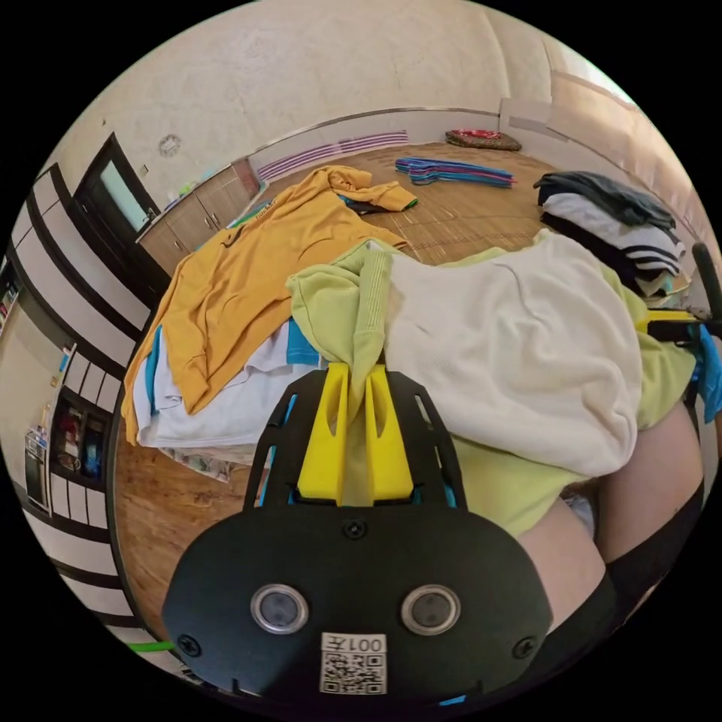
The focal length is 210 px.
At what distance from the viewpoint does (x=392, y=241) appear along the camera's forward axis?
32.0 cm

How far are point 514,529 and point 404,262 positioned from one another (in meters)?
0.251

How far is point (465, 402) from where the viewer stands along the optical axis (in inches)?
5.30

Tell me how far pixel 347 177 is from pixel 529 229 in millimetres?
442

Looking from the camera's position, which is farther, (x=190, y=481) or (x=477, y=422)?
(x=190, y=481)

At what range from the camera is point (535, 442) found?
113 millimetres

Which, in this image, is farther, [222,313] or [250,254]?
[250,254]

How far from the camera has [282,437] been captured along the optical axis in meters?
0.076

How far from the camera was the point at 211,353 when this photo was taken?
279mm

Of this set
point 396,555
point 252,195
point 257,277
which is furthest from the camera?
point 252,195

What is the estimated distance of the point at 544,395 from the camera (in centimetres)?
12.9

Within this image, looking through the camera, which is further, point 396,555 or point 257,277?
point 257,277

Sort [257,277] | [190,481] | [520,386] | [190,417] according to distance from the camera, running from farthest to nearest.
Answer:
[190,481], [257,277], [190,417], [520,386]

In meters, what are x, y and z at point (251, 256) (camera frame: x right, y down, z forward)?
(-0.210, -0.206, 0.332)

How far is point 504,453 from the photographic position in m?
0.124

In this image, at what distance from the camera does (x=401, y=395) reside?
0.323 ft

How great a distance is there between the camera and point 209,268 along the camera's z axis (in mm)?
380

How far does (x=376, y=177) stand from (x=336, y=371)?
0.895 meters

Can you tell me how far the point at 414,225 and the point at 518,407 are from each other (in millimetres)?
385

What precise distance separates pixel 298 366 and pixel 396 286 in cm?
13.6

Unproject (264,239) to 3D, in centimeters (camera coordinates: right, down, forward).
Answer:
(-19.9, -25.4, 35.1)

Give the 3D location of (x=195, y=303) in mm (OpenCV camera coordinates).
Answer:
(-309, -116, 307)
